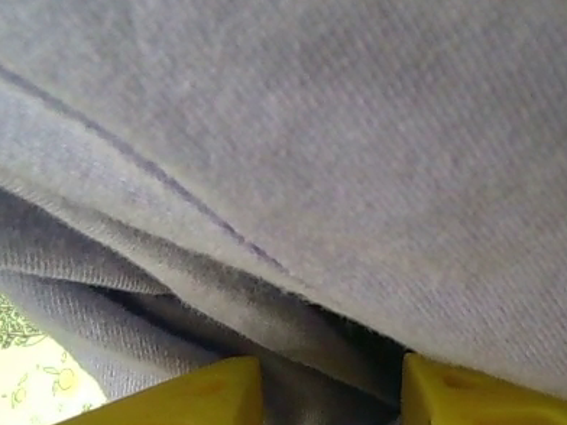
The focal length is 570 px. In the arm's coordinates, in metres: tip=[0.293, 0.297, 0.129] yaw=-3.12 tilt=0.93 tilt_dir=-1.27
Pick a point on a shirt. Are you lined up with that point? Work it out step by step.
Shirt: pixel (365, 80)
Where the gripper would land if it went straight down: (332, 380)
Gap right in the picture ≈ 0.023 m
Gap up in the picture ≈ 0.024 m
Picture right, in the arm's axes = (cos(yaw), sin(yaw)) = (cos(-3.12), sin(-3.12)) = (-1.000, -0.022)
Picture up, in the arm's axes = (-sin(yaw), cos(yaw)) = (0.022, -1.000)
Move = gap right · picture right + gap up · picture up = 0.023 · (-1.000, -0.022) + 0.024 · (0.022, -1.000) = (-0.022, -0.025) m
Goal = tip + move = (0.293, 0.297) + (-0.022, -0.025) = (0.271, 0.272) m
Distance to move = √((-0.022)² + (-0.025)²) = 0.033 m
Lined up (within 0.02 m)? 0.033 ≥ 0.02, so no
